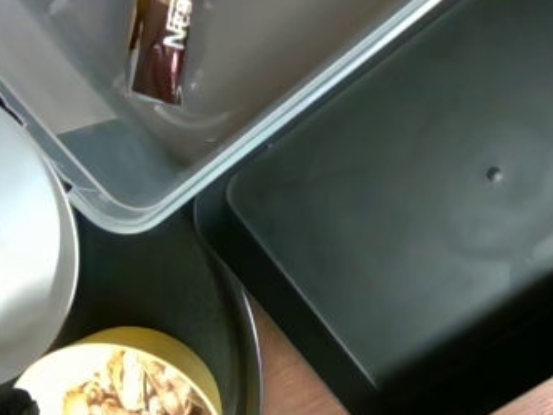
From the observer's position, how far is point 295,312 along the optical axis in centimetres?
30.2

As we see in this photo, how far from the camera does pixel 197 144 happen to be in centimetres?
28.8

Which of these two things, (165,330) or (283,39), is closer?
(283,39)

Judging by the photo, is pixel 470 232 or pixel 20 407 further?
pixel 470 232

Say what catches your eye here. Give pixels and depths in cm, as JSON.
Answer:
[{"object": "gold-brown wrapper", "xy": [172, 25], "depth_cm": 24.9}]

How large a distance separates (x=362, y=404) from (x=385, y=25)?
0.720ft

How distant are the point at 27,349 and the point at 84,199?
0.17 meters

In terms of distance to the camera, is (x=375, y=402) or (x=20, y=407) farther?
(x=375, y=402)

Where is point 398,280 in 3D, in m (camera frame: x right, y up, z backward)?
(0.069, -0.041, -0.302)

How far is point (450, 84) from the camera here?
277 millimetres

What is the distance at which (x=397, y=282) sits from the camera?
302 mm

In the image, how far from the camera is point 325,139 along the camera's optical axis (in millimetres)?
288

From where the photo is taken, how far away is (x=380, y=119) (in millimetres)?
284

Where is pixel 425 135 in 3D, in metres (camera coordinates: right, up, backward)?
(0.079, 0.038, -0.284)

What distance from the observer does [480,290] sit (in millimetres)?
300

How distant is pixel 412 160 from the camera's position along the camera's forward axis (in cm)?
28.7

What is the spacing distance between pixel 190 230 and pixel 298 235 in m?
0.06

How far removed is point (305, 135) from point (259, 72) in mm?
41
